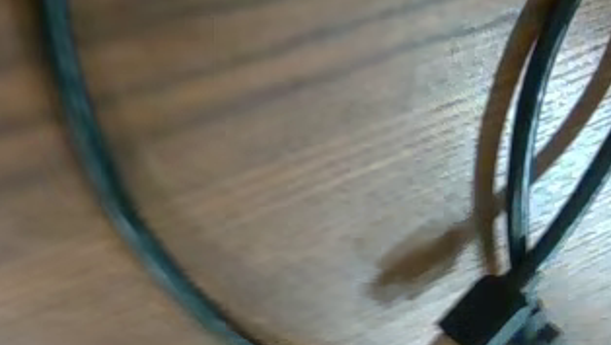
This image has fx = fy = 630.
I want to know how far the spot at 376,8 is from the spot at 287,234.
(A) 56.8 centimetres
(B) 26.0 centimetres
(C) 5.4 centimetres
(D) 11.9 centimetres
(C)
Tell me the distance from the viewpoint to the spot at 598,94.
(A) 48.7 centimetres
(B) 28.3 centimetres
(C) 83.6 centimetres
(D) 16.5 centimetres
(D)
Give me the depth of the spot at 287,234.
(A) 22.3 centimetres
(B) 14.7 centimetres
(B)
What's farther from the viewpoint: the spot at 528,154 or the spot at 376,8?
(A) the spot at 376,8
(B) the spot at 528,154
(B)
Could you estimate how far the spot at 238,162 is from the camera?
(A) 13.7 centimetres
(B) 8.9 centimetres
(A)
